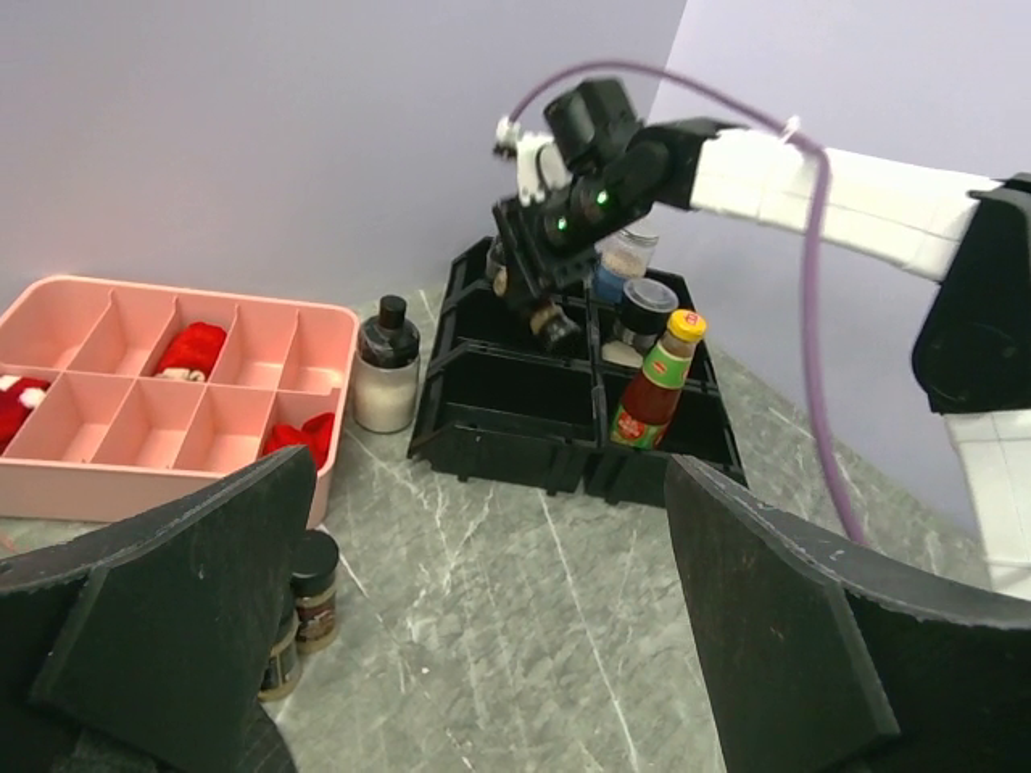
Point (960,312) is 331 millimeters above the table.
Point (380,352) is 103 millimeters above the table.
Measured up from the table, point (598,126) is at 317 millimeters.
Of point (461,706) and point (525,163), point (461,706) is lower.
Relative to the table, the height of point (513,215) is 211 millimeters.
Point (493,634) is 0 millimeters above the table.
